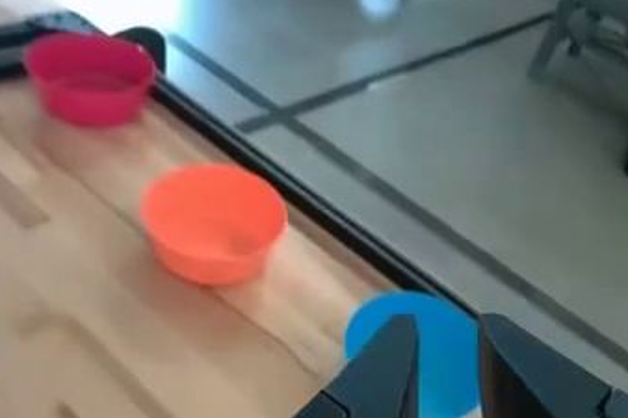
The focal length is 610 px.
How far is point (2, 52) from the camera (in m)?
0.628
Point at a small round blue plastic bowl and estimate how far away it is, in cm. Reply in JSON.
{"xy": [450, 392], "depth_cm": 48.1}
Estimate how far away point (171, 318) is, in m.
0.476
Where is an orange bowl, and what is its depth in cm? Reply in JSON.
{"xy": [214, 210], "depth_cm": 55.7}
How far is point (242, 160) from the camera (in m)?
0.631
